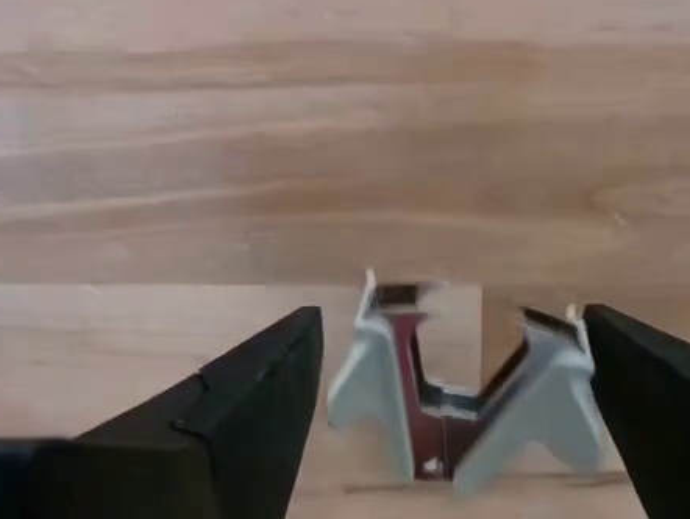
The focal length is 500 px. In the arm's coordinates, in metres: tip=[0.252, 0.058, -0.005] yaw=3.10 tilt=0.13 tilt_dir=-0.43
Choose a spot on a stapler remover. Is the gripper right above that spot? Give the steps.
Stapler remover: at (445, 393)
Going straight down, the gripper lands at: (460, 298)
Offset right in the picture ≈ -0.002 m
Offset up in the picture ≈ -0.021 m
Picture right, in the arm's axes = (cos(yaw), sin(yaw)) = (cos(3.10), sin(3.10)) = (-0.999, 0.042)
Picture up, in the arm's axes = (-sin(yaw), cos(yaw)) = (-0.042, -0.999)
Move = offset right * picture right + offset up * picture up = -0.002 * (-0.999, 0.042) + (-0.021) * (-0.042, -0.999) = (0.003, 0.021) m
Target = tip + move = (0.252, 0.058) + (0.003, 0.021) = (0.255, 0.079) m
Distance to move = sqrt(0.003^2 + 0.021^2) = 0.021 m
Lined up (within 0.02 m)? 0.021 >= 0.02, so no
